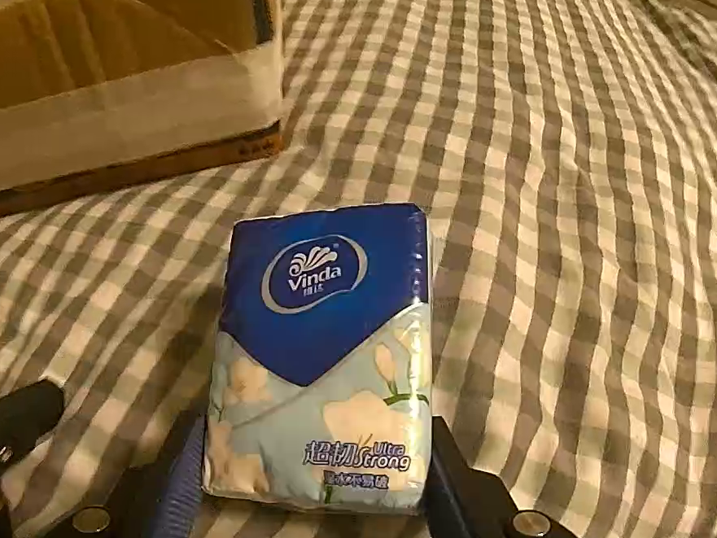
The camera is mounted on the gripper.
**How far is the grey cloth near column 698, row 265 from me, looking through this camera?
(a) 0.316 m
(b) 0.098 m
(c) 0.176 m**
(c) 0.176 m

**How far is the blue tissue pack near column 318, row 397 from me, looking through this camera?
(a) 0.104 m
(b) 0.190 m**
(a) 0.104 m

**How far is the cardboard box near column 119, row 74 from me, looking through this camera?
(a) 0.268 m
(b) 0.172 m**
(b) 0.172 m

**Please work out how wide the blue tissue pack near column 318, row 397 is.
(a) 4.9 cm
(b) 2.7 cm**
(a) 4.9 cm

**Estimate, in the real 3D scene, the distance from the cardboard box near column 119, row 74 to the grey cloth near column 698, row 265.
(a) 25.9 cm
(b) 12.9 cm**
(a) 25.9 cm

